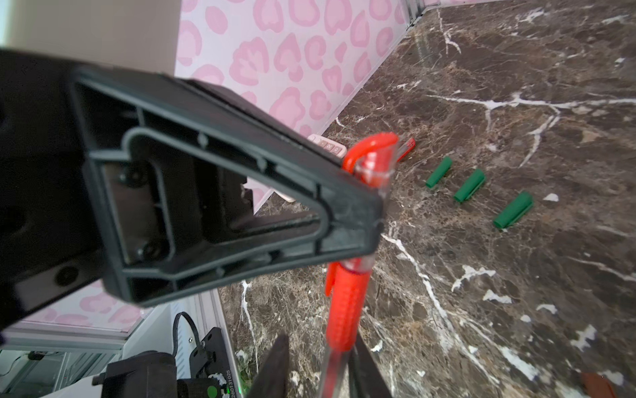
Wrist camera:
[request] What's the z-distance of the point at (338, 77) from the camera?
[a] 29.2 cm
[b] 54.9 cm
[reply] b
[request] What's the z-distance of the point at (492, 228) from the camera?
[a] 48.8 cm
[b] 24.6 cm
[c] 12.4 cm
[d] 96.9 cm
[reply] b
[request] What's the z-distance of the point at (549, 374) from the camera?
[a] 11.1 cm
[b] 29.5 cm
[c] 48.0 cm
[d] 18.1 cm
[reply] d
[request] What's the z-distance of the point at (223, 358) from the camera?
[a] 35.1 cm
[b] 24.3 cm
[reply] a
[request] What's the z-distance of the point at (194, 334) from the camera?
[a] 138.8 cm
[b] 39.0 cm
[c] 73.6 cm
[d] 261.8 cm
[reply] b
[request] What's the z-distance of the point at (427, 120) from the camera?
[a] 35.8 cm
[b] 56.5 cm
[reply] a
